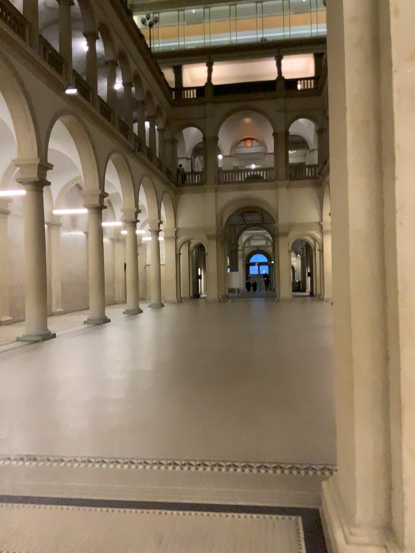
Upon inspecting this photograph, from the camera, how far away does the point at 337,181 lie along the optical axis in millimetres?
2404

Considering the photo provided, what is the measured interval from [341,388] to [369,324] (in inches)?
16.2

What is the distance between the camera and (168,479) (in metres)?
3.56

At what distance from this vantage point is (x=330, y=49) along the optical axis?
265 cm

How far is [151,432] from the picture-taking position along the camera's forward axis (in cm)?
456

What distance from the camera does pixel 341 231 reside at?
242 centimetres

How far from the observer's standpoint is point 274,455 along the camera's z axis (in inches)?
156

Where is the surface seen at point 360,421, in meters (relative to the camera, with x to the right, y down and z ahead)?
(0.78, 0.76, 2.32)

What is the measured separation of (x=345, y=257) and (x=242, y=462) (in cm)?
223

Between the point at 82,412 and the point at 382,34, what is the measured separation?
446 centimetres

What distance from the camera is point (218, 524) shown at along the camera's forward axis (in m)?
2.88

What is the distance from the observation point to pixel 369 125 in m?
2.27

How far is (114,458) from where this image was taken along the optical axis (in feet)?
13.1

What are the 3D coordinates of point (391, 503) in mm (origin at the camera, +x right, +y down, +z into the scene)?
(879, 1109, 2189)

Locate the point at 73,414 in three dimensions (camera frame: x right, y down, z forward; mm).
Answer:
(-1432, 1553, 4945)

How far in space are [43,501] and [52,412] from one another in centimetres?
180

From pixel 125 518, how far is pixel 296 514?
111 cm
